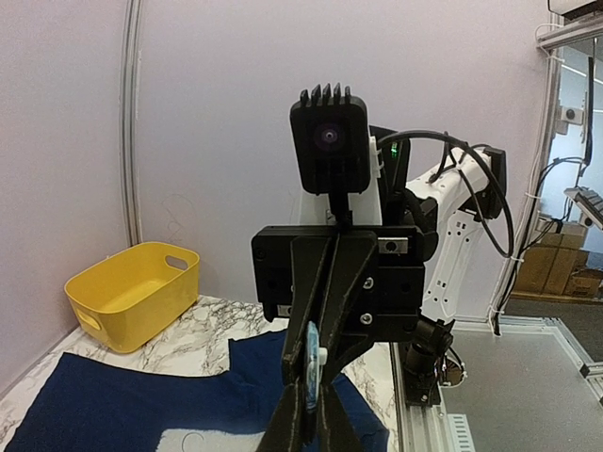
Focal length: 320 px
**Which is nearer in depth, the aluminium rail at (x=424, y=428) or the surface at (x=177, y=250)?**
aluminium rail at (x=424, y=428)

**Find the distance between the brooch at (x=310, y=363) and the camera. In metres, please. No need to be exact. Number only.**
0.10

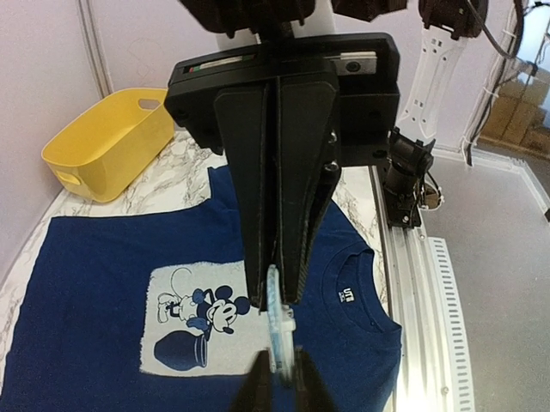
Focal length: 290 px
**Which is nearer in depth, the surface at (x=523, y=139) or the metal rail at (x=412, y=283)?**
metal rail at (x=412, y=283)

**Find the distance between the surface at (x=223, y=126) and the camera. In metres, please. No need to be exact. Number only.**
0.10

